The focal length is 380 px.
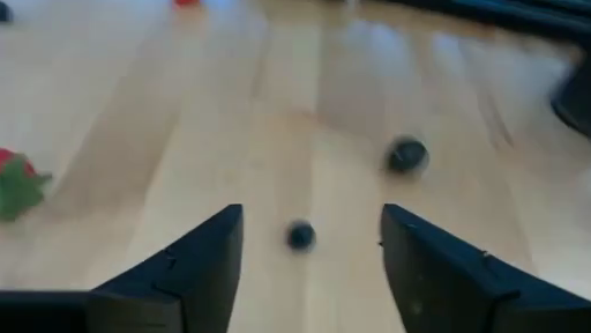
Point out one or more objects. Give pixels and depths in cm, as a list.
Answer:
- small dark berry [299, 237]: 20.4 cm

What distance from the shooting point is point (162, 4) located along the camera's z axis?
31.9cm

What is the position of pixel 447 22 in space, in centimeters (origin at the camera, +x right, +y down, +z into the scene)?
(16.4, -15.6, 40.7)

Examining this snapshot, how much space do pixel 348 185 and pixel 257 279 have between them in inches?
3.35

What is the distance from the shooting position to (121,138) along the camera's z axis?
0.738 feet

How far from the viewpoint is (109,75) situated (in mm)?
255

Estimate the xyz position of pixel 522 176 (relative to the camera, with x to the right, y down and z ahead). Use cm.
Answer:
(16.6, 0.7, 28.1)

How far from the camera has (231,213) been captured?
0.321 feet

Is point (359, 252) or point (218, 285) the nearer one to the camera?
point (218, 285)

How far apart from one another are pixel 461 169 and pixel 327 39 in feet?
0.53

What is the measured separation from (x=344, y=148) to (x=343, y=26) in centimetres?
15.8

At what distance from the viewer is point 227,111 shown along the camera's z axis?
0.26 meters

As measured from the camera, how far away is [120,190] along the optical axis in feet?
0.67

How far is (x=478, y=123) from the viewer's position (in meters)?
0.31

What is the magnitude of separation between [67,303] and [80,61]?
0.896ft

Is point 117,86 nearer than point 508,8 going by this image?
Yes

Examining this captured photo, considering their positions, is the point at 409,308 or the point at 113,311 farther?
the point at 409,308

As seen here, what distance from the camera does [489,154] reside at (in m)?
0.29
